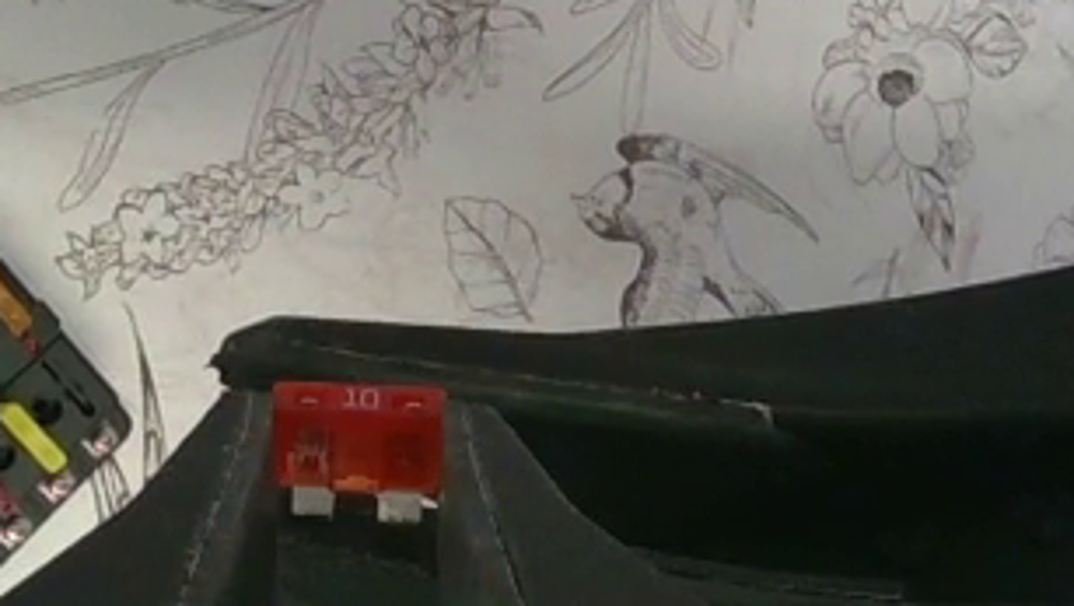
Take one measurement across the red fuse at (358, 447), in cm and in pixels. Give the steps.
Physical size ≈ 1.2 cm
Opposite edges: (358, 387), (358, 495)
Size in the image = 495 - 387 = 108 px
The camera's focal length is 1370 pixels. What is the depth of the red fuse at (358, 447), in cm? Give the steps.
Depth = focal length · physical size / size in the image = 1370 · 1.2 / 108 = 15.2 cm
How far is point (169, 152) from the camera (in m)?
0.359
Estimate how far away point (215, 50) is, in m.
0.364
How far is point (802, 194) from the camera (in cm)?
50.4
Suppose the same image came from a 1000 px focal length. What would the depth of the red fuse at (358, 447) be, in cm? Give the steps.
Depth = focal length · physical size / size in the image = 1000 · 1.2 / 108 = 11.1 cm
